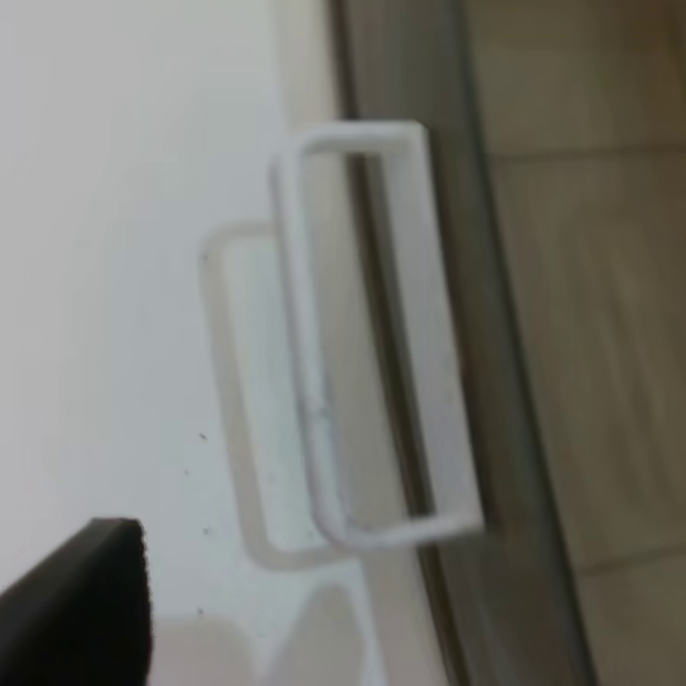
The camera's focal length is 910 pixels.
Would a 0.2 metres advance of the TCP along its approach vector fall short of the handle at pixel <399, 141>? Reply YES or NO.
NO

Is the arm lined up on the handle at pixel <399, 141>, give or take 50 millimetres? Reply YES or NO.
YES

